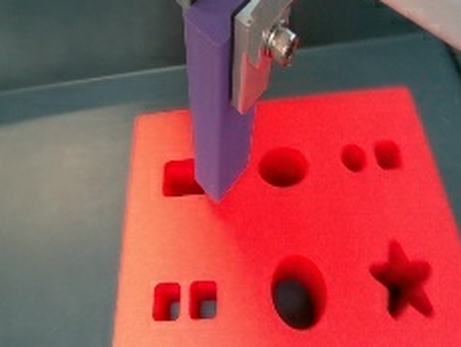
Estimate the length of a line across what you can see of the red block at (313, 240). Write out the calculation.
True size ≈ 23.0 cm
Opposite edges: (123, 240), (459, 240)
Size in pixels = 459 - 123 = 336 px
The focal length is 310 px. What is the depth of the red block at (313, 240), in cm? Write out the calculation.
Distance from the camera = focal length × true size / size in pixels = 310 × 23.0 / 336 = 21.2 cm
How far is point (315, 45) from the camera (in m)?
0.348
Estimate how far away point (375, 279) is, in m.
0.201
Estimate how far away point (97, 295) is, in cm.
26.7
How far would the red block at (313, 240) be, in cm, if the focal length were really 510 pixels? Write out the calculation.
Distance from the camera = focal length × true size / size in pixels = 510 × 23.0 / 336 = 34.9 cm
